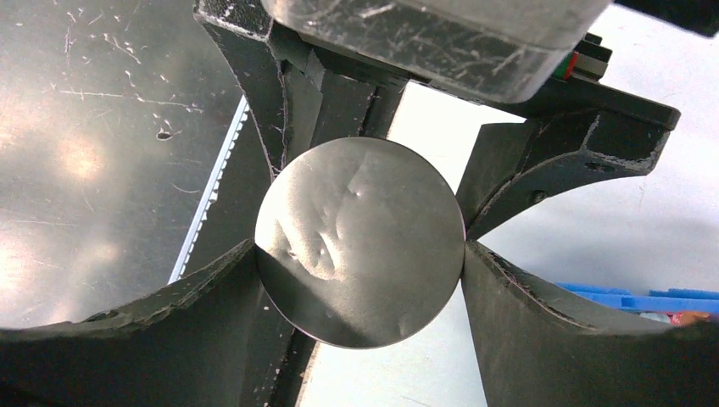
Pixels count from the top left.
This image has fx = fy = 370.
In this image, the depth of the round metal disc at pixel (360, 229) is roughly 13.8 cm.
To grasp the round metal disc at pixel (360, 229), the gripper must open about 7.9 cm.
